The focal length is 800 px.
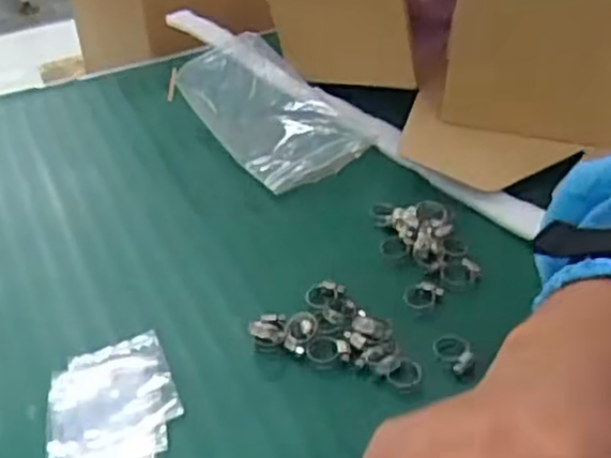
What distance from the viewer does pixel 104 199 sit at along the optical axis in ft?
2.23

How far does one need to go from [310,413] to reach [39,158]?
0.38 meters

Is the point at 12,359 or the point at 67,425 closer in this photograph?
the point at 67,425

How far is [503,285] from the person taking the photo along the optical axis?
554mm

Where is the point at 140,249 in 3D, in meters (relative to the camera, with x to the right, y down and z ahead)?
(-0.129, 0.016, 0.627)

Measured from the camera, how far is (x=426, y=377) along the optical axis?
0.49 meters

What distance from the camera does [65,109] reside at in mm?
774

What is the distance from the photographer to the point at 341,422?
1.552ft

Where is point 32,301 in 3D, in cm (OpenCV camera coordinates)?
(-19.5, 5.1, 57.0)

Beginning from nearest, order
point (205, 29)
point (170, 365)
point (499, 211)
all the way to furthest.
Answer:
point (170, 365) < point (499, 211) < point (205, 29)

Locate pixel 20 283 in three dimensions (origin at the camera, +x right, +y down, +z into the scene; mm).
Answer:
(-208, 39, 583)

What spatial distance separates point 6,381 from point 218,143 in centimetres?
28.4

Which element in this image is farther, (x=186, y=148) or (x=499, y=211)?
(x=186, y=148)

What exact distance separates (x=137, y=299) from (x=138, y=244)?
6.8cm

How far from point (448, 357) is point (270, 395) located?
0.11 metres

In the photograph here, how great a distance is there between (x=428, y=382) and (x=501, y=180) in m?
0.25

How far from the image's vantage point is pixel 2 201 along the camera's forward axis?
659 mm

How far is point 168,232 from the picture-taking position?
2.097ft

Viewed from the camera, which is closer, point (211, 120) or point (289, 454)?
point (289, 454)

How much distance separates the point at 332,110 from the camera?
0.71m

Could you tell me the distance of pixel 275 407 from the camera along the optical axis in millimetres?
486

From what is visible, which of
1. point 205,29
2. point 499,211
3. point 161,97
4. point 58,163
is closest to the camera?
point 499,211

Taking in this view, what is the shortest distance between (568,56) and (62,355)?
42.8 cm
